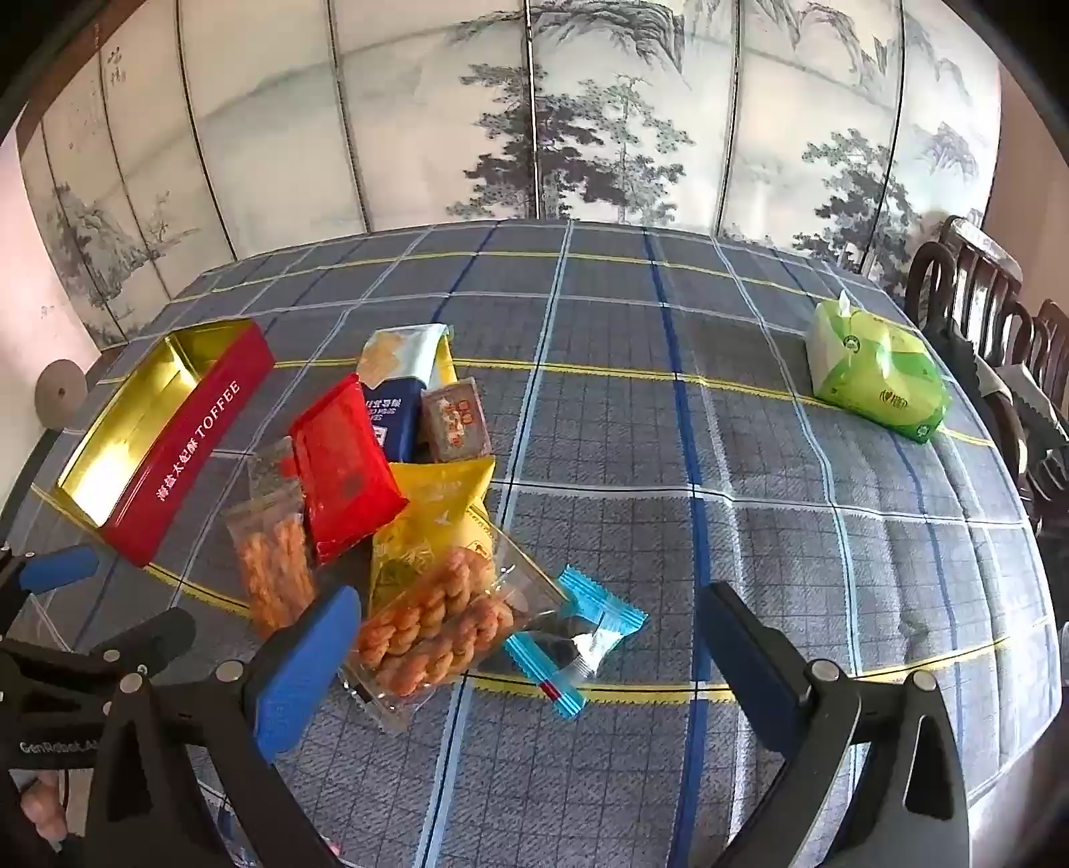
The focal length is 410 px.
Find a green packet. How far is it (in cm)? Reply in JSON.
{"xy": [870, 366], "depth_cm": 23.1}
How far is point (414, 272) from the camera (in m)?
0.43
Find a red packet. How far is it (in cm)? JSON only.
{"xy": [347, 480], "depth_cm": 20.0}
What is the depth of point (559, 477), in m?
0.24
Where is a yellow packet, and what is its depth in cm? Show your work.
Position in the image: (443, 513)
Opposite edges: (375, 533), (490, 536)
Span in pixels = sqrt((490 - 375)^2 + (536 - 533)^2) = 115 px
True span ≈ 5.8 cm
Depth = focal length * true span / span in pixels = 410 * 5.8 / 115 = 20.7 cm
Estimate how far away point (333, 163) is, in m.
0.81
